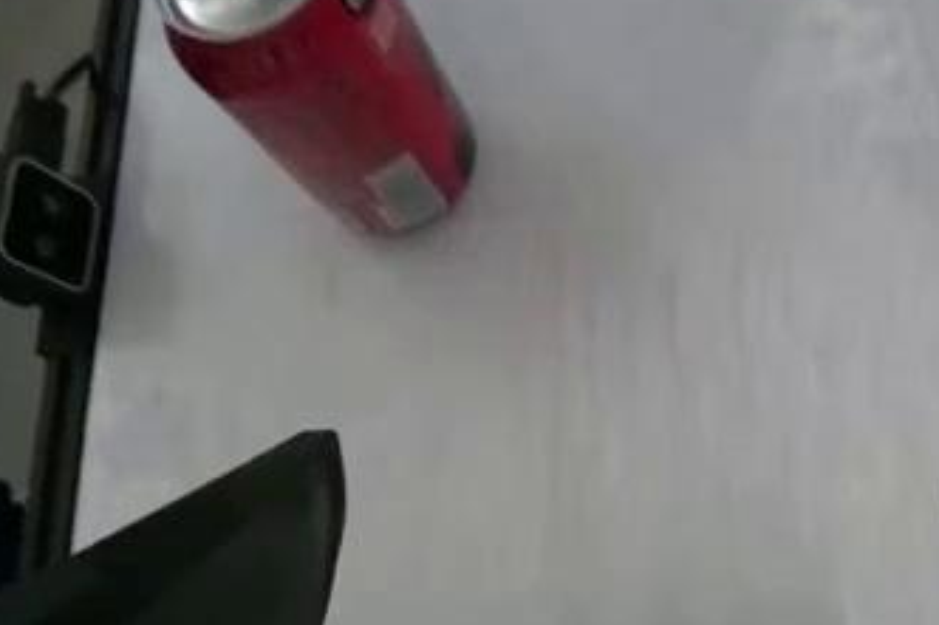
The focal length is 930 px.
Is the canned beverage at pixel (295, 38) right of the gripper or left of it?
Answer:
Left.
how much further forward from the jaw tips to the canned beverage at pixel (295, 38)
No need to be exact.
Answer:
16 centimeters.
